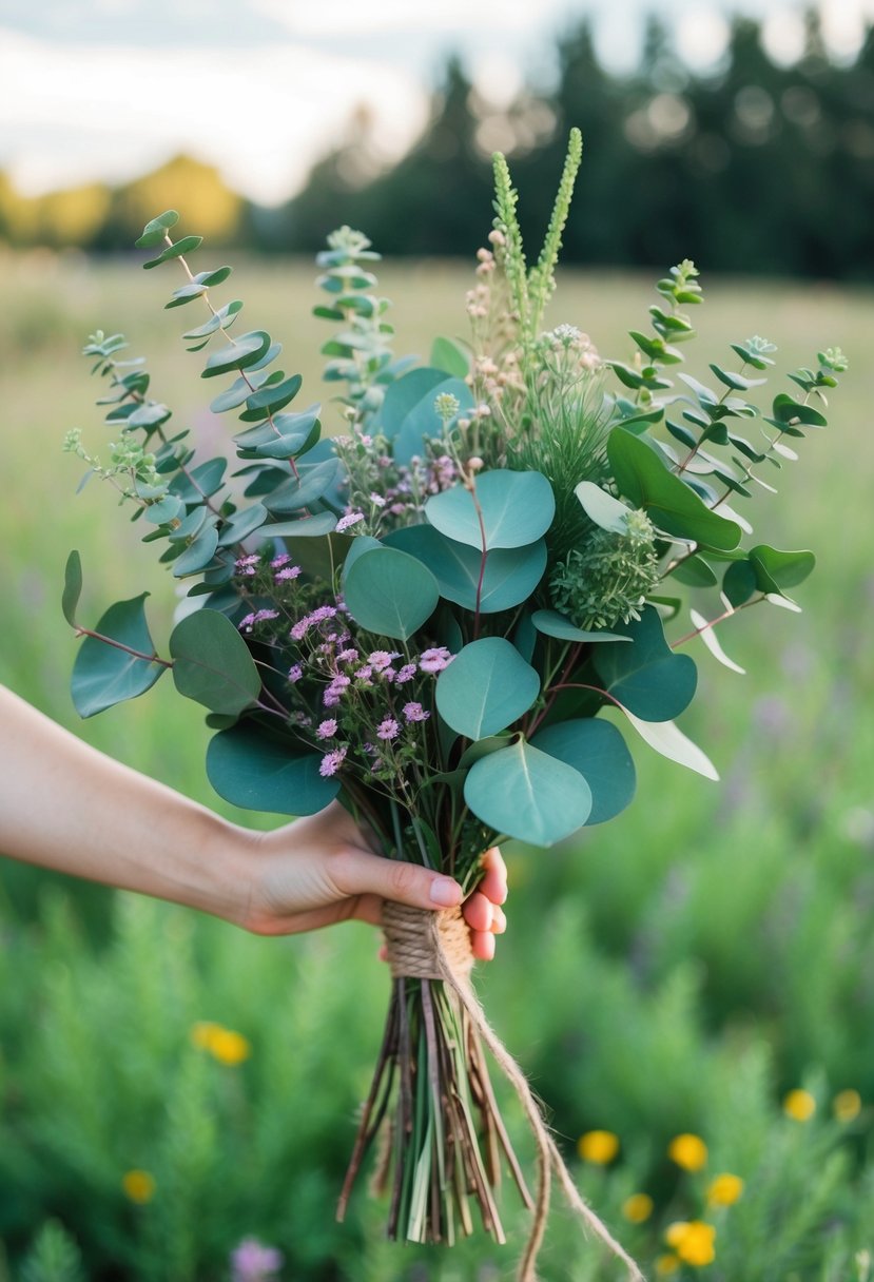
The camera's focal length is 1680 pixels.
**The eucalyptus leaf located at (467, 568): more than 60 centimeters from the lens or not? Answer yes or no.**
yes

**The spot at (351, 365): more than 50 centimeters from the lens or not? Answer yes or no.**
yes

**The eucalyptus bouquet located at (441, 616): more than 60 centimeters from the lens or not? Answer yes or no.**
yes

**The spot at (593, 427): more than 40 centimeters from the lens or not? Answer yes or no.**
yes

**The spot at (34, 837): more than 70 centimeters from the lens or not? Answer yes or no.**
yes

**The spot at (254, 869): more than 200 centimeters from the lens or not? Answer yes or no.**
no

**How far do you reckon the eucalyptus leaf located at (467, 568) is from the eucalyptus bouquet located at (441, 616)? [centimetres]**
4.6 centimeters

